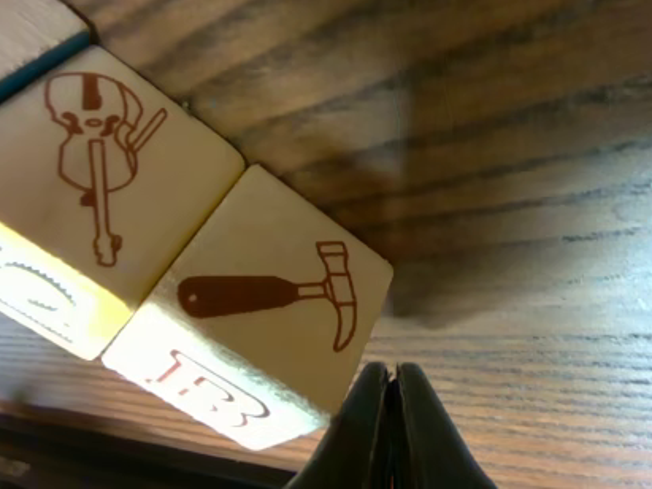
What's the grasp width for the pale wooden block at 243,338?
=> 3.1 cm
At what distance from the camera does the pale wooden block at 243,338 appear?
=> 7.2 cm
